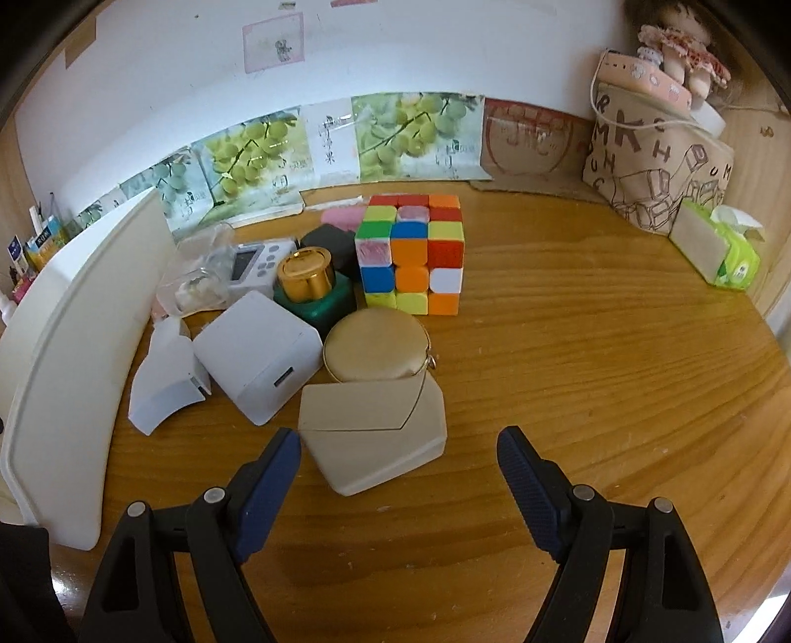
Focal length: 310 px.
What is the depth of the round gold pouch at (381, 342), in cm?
15.6
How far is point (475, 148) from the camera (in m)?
0.32
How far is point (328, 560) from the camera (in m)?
0.10
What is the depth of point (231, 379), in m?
0.12
